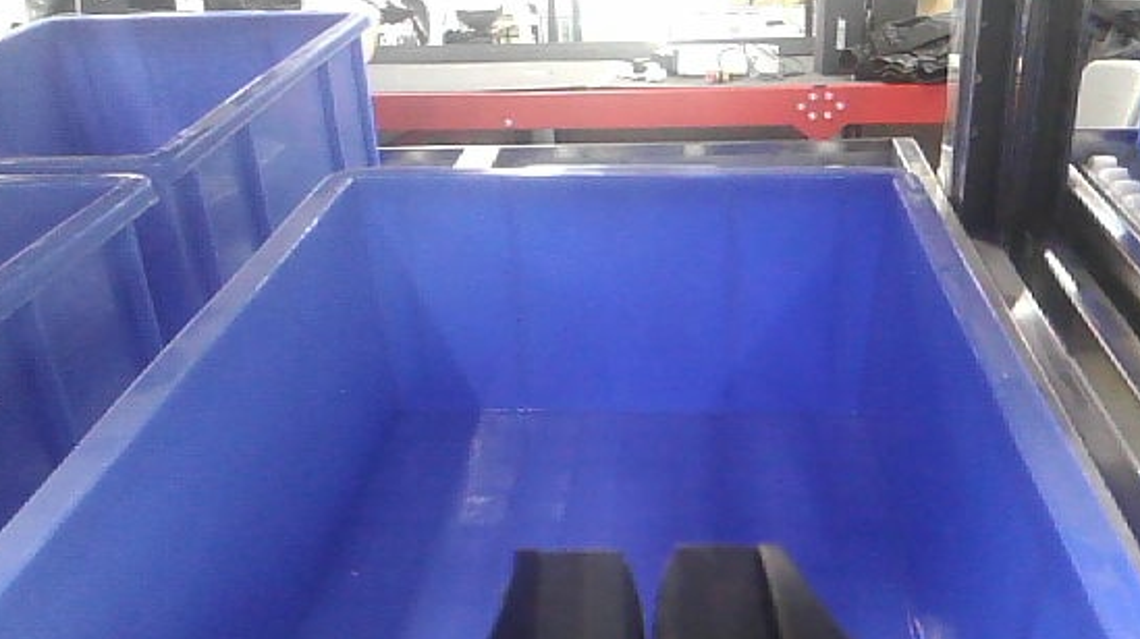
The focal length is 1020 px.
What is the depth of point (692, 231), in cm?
63.1
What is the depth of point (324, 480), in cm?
56.2
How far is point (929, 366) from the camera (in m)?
0.504
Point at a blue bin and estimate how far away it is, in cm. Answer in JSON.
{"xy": [464, 368], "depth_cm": 67.8}
